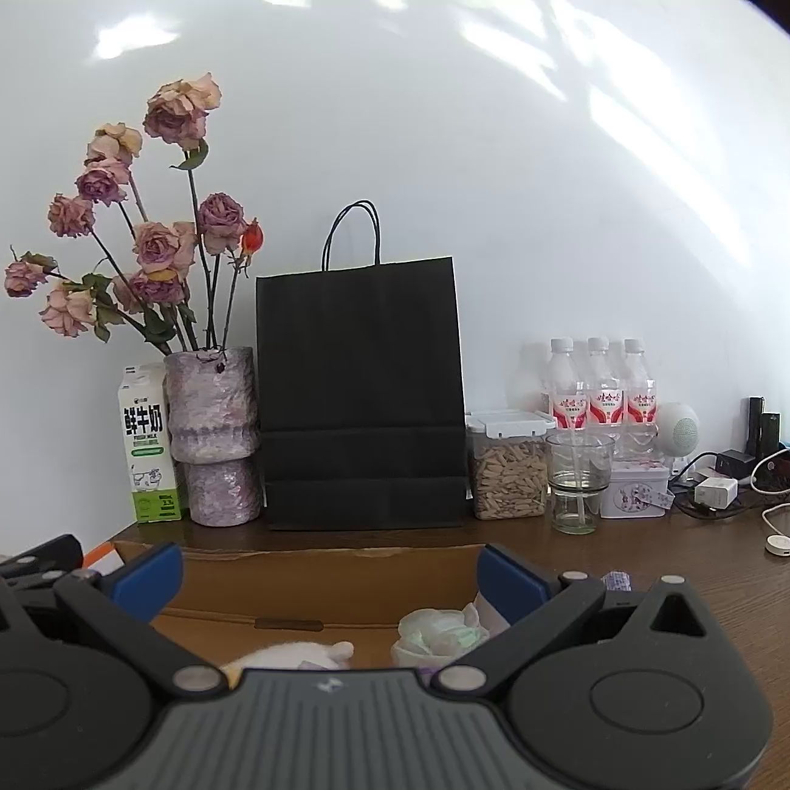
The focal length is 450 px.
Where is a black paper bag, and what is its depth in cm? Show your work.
Position in the image: (362, 409)
Edge pixels: (259, 367), (460, 362)
Span in pixels = √((460 − 259)² + (367 − 362)²) = 201 px
Physical span ≈ 24.6 cm
Distance from the camera = focal length × physical span ÷ span in pixels = 450 × 24.6 ÷ 201 = 55.1 cm
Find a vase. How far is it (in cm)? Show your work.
Position in the image: (224, 492)
Edge pixels: (220, 462), (227, 526)
Span in pixels = √((227 − 220)² + (526 − 462)²) = 64 px
Physical span ≈ 9.0 cm
Distance from the camera = focal length × physical span ÷ span in pixels = 450 × 9.0 ÷ 64 = 63.3 cm
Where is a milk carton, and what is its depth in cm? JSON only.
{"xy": [140, 393], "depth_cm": 60.9}
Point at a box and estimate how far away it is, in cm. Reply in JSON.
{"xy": [635, 487], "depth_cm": 47.4}
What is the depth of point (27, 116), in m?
0.65
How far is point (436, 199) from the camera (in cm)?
58.0
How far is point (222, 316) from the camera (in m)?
0.60
